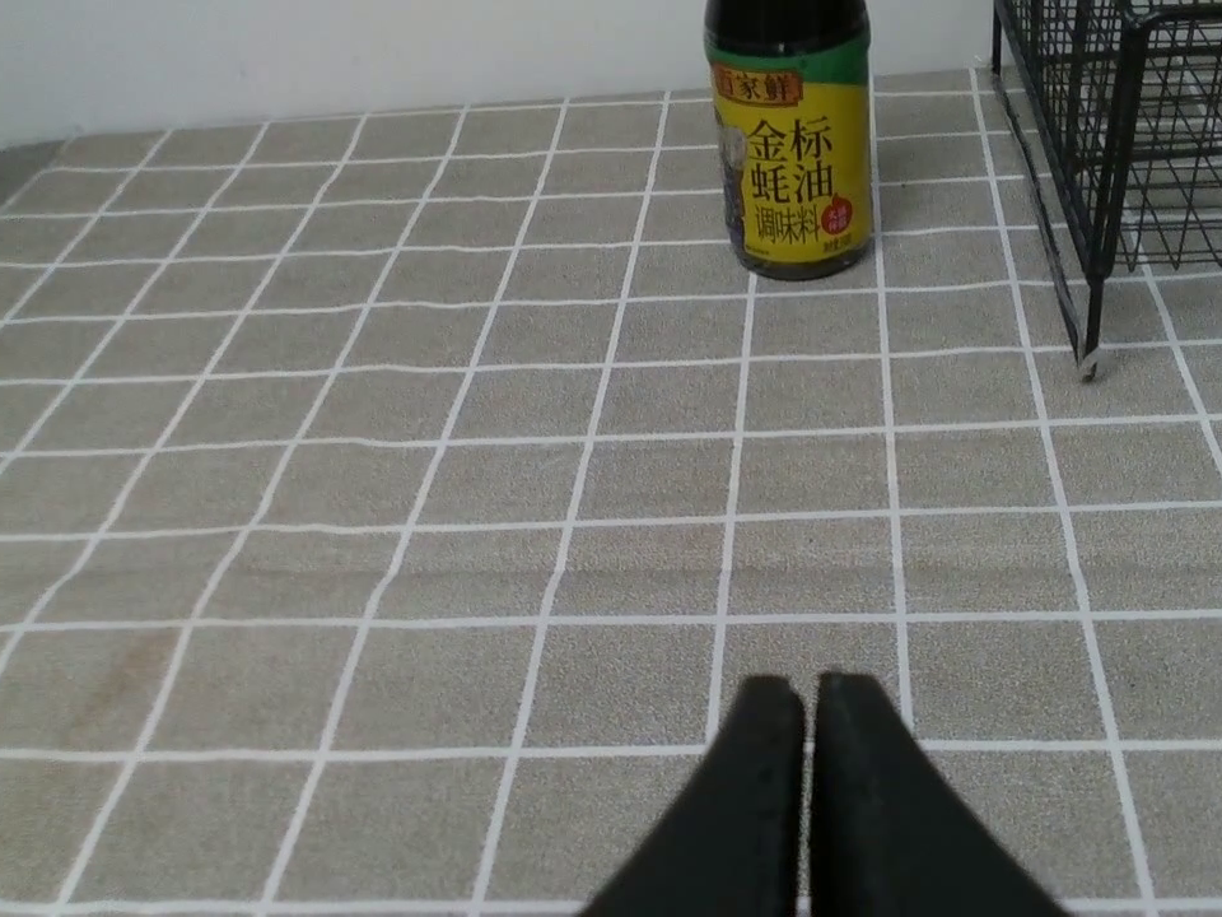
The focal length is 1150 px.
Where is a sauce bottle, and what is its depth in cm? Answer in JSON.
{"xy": [791, 167], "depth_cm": 40.5}
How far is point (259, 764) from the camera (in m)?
0.288
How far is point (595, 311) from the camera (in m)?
0.428
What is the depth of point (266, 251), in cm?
47.2
